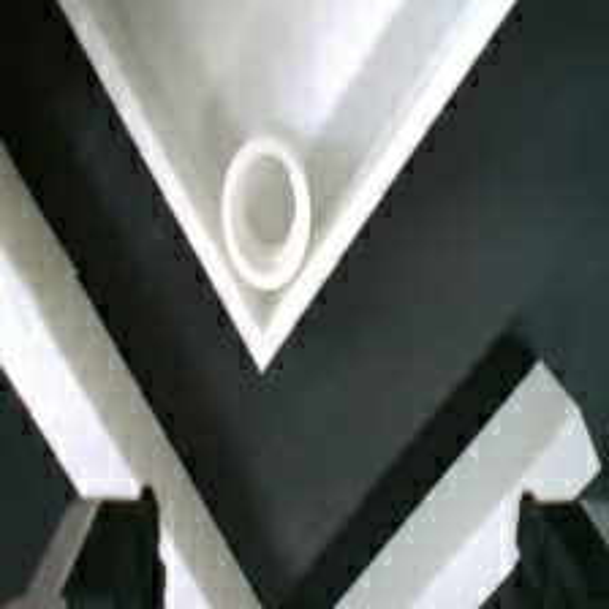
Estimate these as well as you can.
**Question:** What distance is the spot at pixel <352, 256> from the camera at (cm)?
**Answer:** approximately 19.0 cm

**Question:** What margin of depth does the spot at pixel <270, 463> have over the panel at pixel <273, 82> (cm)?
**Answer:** approximately 3.0 cm

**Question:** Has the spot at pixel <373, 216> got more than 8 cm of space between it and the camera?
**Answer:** yes

